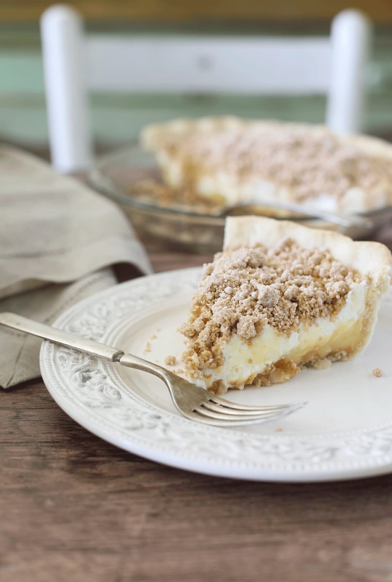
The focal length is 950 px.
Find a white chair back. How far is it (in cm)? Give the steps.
Pixel: (194, 72)
Opposite edges: (45, 79), (364, 63)
Size in pixels = sqrt((364 - 45)^2 + (79 - 63)^2) = 319 px
Actual size ≈ 39.0 cm
Distance = focal length * actual size / size in pixels = 950 * 39.0 / 319 = 116.1 cm
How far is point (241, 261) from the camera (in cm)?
63.6
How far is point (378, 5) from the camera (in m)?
1.619
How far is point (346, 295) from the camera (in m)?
0.620
